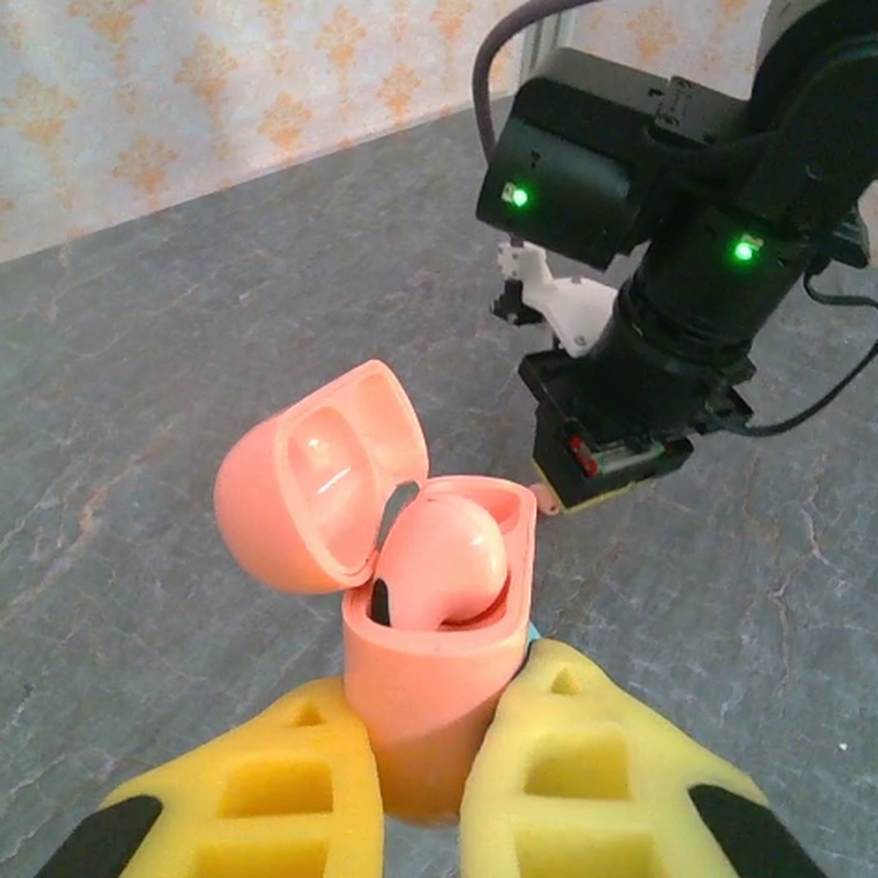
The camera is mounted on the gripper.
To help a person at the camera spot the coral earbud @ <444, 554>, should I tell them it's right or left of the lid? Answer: right
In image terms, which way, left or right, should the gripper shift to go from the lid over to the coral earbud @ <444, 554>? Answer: right
